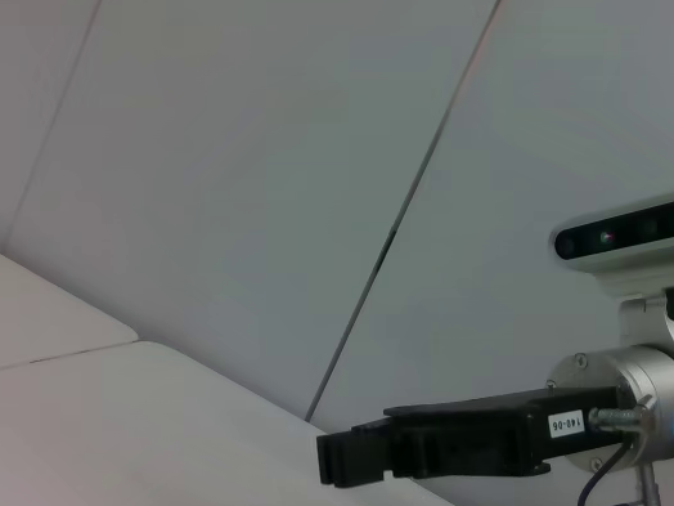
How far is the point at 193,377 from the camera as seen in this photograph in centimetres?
72.2

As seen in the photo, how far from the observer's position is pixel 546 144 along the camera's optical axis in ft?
2.247

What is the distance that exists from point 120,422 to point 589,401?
353 millimetres

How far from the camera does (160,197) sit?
0.796m

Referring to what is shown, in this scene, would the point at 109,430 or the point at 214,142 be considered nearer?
the point at 109,430

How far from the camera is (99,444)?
0.526 m

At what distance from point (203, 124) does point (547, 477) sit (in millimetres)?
464

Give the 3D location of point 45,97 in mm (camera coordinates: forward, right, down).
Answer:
(831, -306, -164)

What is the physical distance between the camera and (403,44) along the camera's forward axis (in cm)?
72.5

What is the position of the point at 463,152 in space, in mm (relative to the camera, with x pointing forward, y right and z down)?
(706, 114, -90)

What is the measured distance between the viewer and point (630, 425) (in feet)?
1.124

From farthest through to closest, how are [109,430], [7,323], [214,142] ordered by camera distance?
[214,142] → [7,323] → [109,430]

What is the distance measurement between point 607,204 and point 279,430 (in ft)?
1.128

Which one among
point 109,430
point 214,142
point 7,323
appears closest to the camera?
point 109,430

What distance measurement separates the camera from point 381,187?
729 millimetres

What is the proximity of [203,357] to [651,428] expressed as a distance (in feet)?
1.678

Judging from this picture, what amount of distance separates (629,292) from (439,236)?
32.3 centimetres

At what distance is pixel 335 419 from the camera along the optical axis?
2.431 feet

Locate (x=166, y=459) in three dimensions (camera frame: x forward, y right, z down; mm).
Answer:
(546, -118, 143)

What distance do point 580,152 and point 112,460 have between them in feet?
1.474

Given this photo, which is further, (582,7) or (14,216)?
(14,216)

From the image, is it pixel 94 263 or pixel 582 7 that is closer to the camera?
pixel 582 7

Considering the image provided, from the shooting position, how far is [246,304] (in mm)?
768
